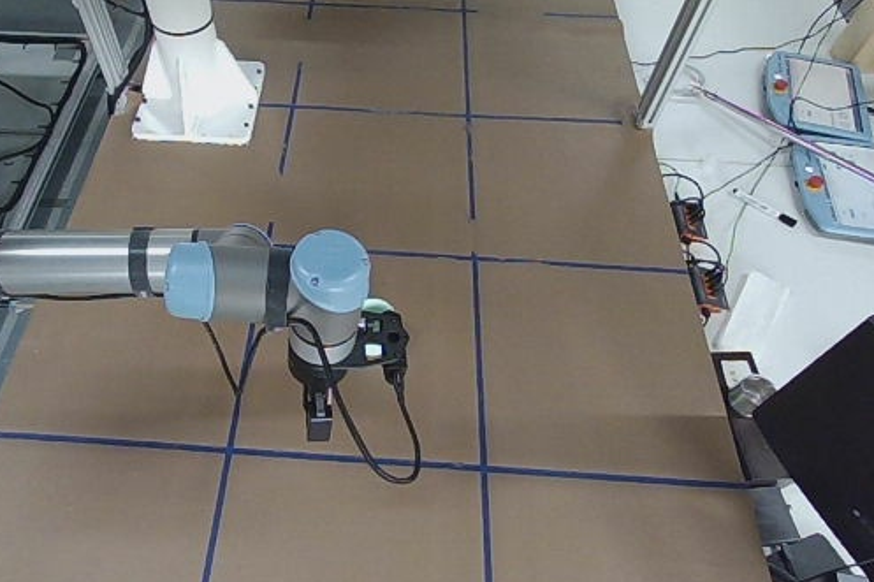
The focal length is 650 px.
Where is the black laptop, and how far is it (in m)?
(844, 426), 0.825 m
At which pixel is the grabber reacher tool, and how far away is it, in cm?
(739, 108), 163.6 cm
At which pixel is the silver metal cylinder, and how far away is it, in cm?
(750, 392), 109.8 cm
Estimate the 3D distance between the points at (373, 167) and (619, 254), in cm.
51.9
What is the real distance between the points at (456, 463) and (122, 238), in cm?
60.6
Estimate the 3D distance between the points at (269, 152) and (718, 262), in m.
0.947
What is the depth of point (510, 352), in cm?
112.2
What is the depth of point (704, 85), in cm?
168.0
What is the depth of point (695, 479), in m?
0.997
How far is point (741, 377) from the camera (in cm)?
111.2
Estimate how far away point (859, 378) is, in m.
0.791
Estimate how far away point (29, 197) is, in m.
2.286
